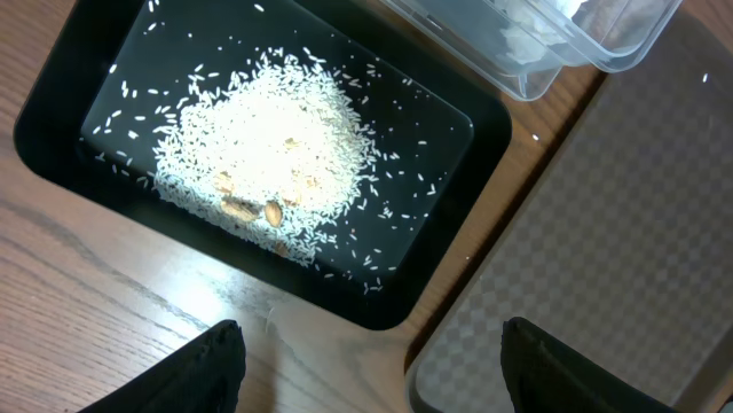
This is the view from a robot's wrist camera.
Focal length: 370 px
how much further forward from the gripper tips to the black tray at pixel <464, 127>
Use cm.
22.3
How far should you strafe to line up with the black tray at pixel <464, 127>? Use cm.
7.5 to the right
